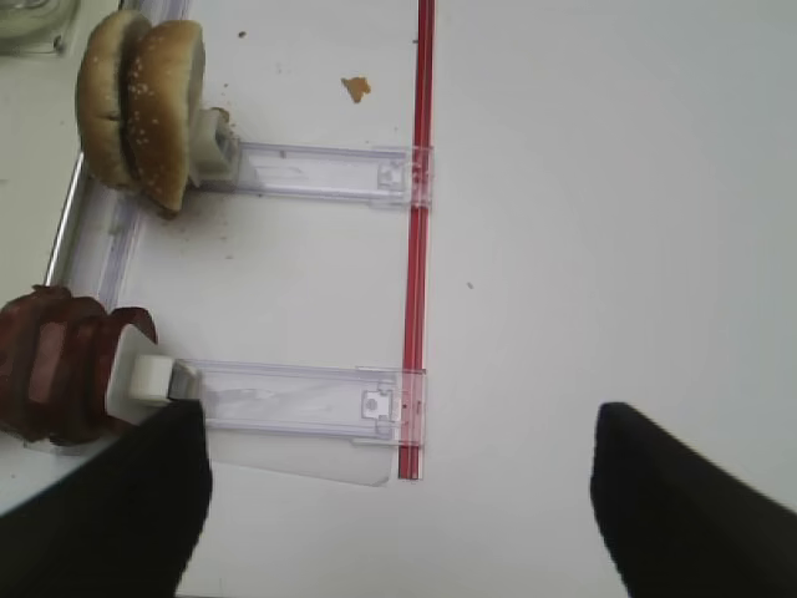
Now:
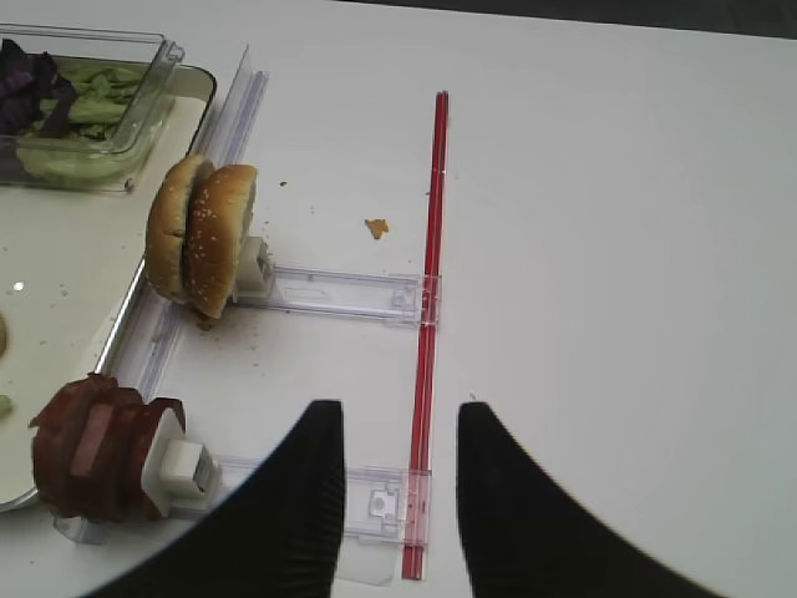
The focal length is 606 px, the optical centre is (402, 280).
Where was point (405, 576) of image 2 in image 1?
[401, 476]
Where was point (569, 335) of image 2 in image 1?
[577, 211]
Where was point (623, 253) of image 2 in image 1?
[642, 109]
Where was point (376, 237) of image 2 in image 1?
[356, 99]
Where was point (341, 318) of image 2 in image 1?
[321, 200]
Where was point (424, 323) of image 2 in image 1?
[414, 204]
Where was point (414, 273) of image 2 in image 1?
[401, 144]
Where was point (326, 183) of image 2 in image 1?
[294, 32]
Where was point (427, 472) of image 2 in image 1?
[422, 371]
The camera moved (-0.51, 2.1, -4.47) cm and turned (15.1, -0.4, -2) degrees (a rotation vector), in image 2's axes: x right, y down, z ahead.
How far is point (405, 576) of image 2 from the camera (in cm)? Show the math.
Match in image 1: (401, 476)
Lens distortion: small
Corrected for the turn = (401, 476) rotated by (-15.1, 0.4, 2) degrees = (395, 674)
Shift in y = 674 - 576 = 98 px
Pixels from centre = 674 - 280 = 394 px
Depth = (focal length * move down - pixels from centre * move ahead) / shift = (606 * 2.1 - 394 * (-4.47)) / 98 = (1272.6 - (-1761.18)) / 98 = 3033.78 / 98 = 31.0 cm
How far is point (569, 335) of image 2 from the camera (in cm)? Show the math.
Match in image 1: (577, 211)
Lens distortion: small
Corrected for the turn = (577, 211) rotated by (-15.1, 0.4, 2) degrees = (582, 378)
Shift in y = 378 - 335 = 43 px
Pixels from centre = 378 - 280 = 98 px
Depth = (focal length * move down - pixels from centre * move ahead) / shift = (606 * 2.1 - 98 * (-4.47)) / 43 = (1272.6 - (-438.06)) / 43 = 1710.66 / 43 = 39.8 cm
